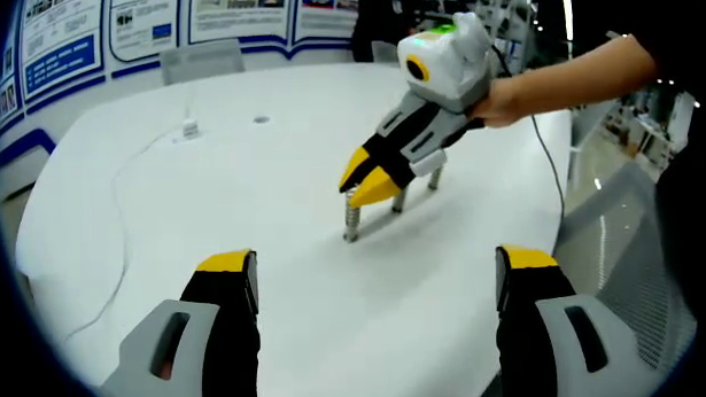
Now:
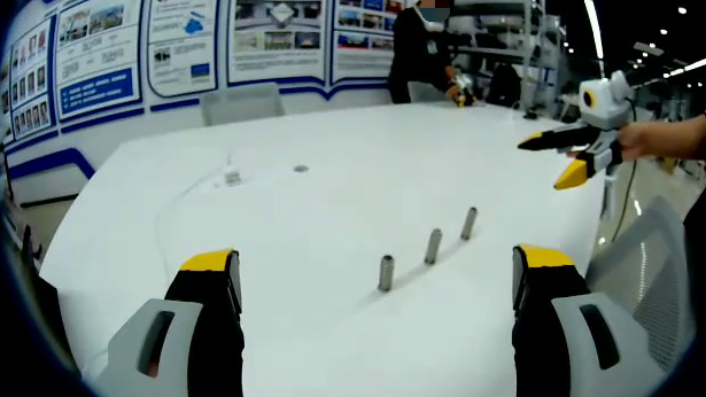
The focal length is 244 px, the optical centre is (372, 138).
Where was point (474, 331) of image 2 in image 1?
[451, 285]
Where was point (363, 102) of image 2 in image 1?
[325, 60]
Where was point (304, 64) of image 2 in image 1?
[267, 23]
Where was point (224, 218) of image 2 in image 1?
[182, 173]
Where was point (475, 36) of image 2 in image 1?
[444, 2]
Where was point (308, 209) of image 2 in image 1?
[268, 159]
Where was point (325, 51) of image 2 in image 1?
[289, 9]
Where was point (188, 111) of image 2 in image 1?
[149, 75]
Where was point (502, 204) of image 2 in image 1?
[468, 159]
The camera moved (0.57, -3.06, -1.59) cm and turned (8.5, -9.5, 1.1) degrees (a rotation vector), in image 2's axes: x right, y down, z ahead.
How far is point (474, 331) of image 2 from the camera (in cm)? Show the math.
Match in image 1: (451, 285)
Lens distortion: too large to triangulate
Estimated depth: about 18.9 cm
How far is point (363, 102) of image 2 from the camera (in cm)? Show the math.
Match in image 1: (325, 60)
Lens distortion: small
With the camera's turn undone = (325, 60) rotated by (-8.5, 9.5, -1.1) degrees = (366, 100)
Disparity in x = 366 - 363 = 3 px, too small to triangulate
Estimated depth: about 268.3 cm
